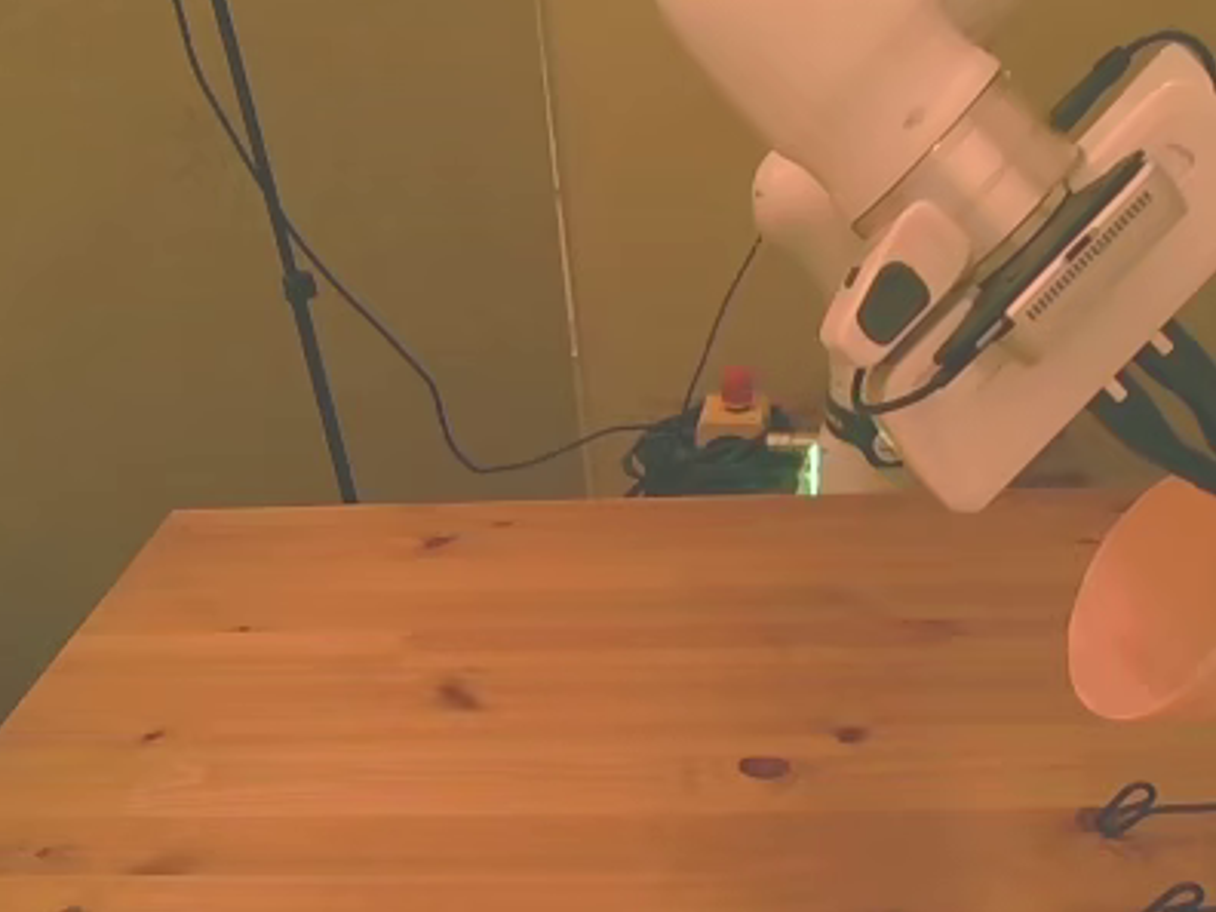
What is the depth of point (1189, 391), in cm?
52.5
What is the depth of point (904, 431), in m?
0.51
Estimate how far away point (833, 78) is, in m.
0.46
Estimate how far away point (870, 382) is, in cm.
52.0
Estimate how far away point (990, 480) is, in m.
0.52
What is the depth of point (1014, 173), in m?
0.47
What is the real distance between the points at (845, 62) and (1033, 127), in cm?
7.9
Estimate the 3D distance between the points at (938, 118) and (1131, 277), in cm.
11.0
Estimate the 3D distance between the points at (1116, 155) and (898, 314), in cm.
11.0
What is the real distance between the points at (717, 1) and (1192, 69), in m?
0.20
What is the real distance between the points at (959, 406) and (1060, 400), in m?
0.04
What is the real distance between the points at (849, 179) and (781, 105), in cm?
3.9
